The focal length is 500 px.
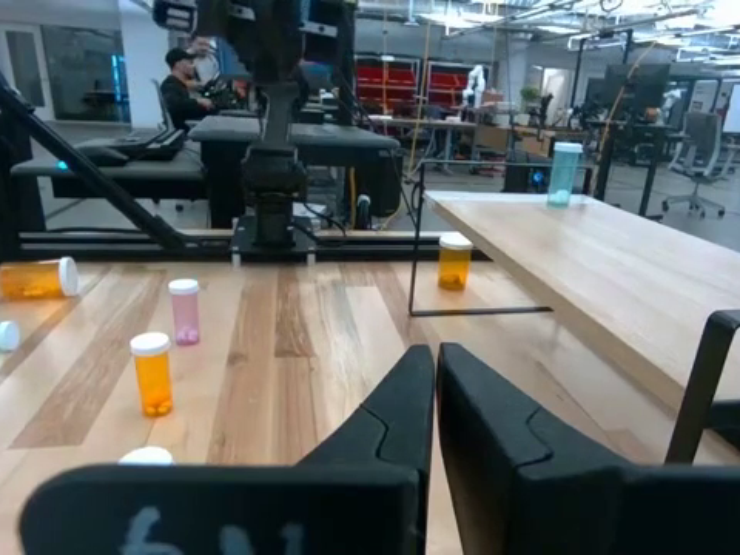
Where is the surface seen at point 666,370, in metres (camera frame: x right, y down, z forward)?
(0.121, 0.038, 0.197)

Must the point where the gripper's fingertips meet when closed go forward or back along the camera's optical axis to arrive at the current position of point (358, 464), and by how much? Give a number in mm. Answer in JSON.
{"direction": "back", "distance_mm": 51}

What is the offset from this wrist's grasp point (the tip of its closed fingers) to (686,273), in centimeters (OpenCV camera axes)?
(19.3, -2.2, 20.9)

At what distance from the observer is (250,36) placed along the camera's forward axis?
50.9cm

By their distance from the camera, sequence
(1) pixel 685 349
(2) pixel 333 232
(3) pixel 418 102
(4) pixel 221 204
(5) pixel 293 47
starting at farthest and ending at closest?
(3) pixel 418 102, (4) pixel 221 204, (2) pixel 333 232, (5) pixel 293 47, (1) pixel 685 349

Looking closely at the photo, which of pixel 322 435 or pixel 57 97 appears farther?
pixel 57 97

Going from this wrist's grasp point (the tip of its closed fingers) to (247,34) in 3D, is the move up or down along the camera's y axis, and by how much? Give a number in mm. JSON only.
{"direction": "up", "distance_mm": 264}

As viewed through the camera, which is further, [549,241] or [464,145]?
[464,145]

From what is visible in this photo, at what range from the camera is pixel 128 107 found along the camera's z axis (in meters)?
3.908

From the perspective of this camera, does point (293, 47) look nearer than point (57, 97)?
Yes

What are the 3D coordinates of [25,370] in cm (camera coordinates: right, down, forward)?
(-29.9, 8.1, 44.1)

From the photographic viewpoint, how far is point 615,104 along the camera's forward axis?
357.1 centimetres

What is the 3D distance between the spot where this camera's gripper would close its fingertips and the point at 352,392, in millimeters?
339

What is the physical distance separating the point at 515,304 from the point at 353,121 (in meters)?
0.914

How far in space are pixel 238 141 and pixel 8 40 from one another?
367.1 cm

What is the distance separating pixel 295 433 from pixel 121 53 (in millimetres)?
4252

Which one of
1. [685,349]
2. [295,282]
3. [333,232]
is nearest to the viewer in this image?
[685,349]

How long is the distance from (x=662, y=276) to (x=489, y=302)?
33.1 centimetres

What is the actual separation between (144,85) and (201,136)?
3.347 m

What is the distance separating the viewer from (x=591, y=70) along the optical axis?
3.959 metres

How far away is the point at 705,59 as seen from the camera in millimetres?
3929

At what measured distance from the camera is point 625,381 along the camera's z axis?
1.542ft

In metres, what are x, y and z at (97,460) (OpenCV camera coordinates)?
(-0.184, 0.124, 0.343)

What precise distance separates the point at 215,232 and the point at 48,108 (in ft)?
12.486

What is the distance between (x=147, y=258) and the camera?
0.716 meters

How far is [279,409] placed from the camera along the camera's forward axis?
16.05 inches

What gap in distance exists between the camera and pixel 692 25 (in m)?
3.846
